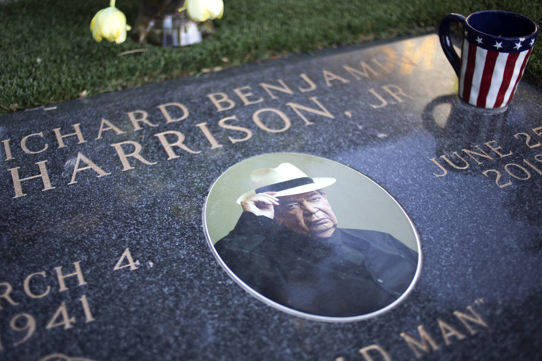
extra depth of the american flag mug at (489, 54) over the oval portrait photo at (312, 238): 97 mm
direct distance the oval portrait photo at (312, 238)–the american flag mug at (489, 54): 296 mm
farther target (point (51, 226), point (311, 81)): Point (311, 81)
camera range to point (473, 217): 656 mm
estimated depth of point (194, 37): 936 mm
